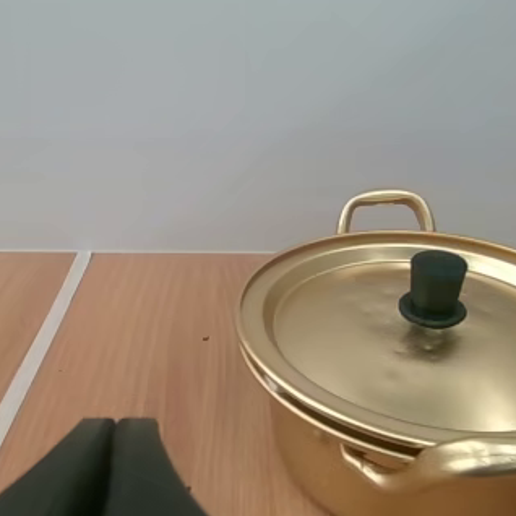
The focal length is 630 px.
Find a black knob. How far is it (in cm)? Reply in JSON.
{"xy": [430, 305], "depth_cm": 26.6}
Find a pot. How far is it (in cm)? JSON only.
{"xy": [453, 382], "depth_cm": 24.0}
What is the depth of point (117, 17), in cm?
41.5
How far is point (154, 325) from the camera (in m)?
0.416
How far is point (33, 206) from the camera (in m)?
0.498
